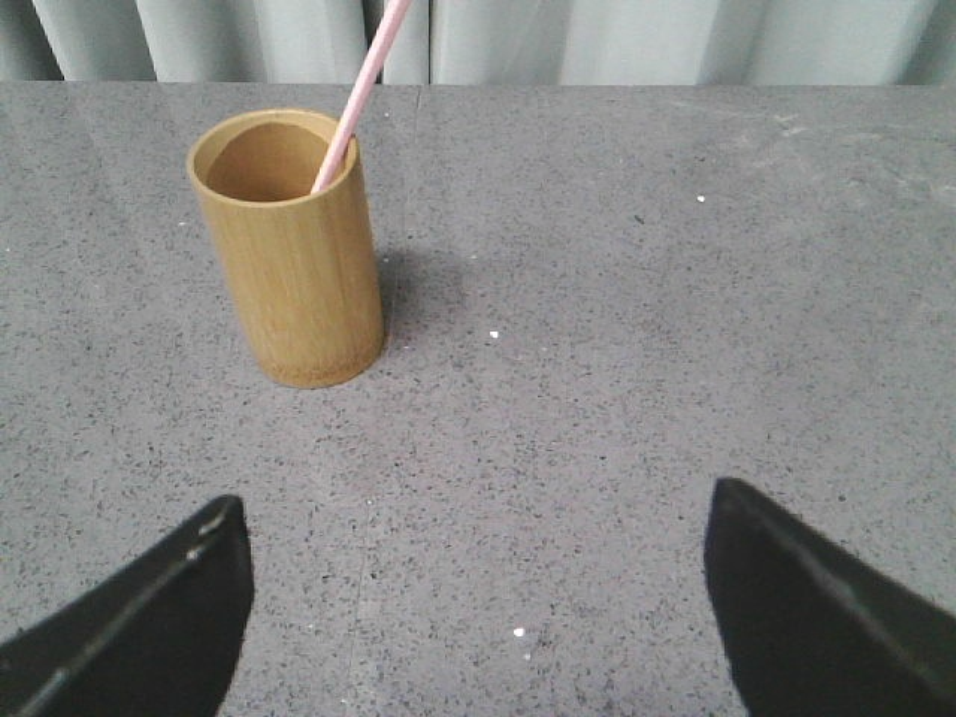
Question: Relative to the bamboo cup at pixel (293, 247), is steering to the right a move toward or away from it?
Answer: away from

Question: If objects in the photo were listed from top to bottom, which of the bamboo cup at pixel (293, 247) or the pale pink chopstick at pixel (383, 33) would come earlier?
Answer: the pale pink chopstick

